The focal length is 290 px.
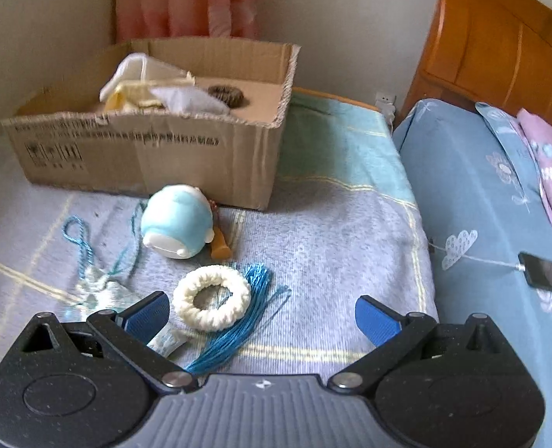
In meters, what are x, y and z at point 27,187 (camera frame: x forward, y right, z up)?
(0.214, -0.255, 0.040)

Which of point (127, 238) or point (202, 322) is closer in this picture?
point (202, 322)

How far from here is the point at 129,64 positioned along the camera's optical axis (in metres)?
0.258

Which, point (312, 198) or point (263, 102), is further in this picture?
point (263, 102)

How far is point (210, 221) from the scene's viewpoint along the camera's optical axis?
0.183 meters

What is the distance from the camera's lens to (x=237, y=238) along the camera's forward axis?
0.210 metres

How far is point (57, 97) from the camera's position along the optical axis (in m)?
0.229

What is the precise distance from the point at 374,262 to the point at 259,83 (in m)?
0.299

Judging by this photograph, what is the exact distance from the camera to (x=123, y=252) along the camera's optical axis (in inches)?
7.41

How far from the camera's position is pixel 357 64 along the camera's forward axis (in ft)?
3.159

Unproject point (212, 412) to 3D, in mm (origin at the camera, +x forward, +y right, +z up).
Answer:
(46, -12, -36)

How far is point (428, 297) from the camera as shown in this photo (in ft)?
0.645

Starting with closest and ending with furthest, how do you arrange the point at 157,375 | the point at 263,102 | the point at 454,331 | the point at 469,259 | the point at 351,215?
the point at 157,375 → the point at 454,331 → the point at 351,215 → the point at 263,102 → the point at 469,259

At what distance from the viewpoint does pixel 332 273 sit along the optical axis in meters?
0.197

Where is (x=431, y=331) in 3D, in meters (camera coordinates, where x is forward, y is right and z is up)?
(0.077, 0.049, -0.033)

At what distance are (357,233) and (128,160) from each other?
18.5 cm

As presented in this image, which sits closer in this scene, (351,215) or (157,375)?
(157,375)

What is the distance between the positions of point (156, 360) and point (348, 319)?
13.8cm

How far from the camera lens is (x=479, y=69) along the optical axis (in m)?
0.713

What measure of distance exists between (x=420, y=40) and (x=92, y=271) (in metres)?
1.203

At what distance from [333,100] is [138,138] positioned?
0.301 m

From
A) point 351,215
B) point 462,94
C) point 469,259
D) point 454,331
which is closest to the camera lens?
point 454,331

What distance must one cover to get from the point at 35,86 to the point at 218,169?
0.478 metres
